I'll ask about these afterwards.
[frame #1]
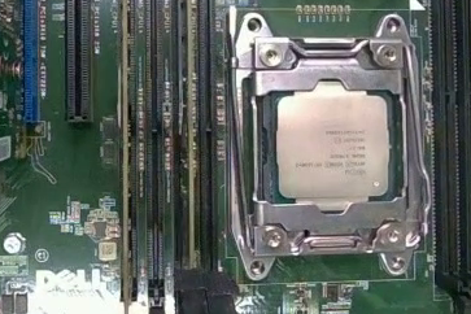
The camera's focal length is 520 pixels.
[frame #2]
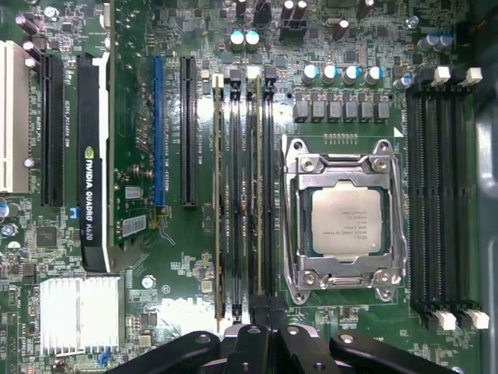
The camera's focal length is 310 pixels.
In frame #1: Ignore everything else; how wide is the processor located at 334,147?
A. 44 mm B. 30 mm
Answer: A
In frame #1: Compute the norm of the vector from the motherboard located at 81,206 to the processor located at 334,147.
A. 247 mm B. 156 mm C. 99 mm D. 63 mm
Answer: C
